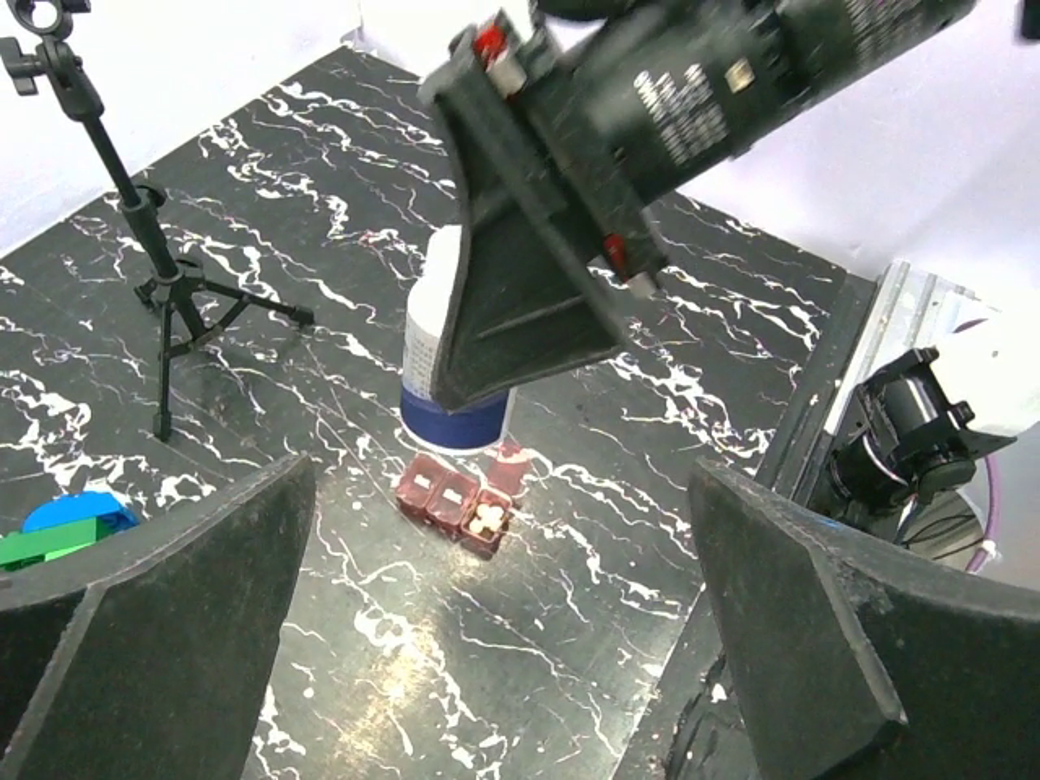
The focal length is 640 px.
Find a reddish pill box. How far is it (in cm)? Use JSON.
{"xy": [481, 540], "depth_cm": 47.7}
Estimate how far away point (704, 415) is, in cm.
57.0
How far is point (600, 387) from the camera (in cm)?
57.7
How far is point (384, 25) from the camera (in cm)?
84.6
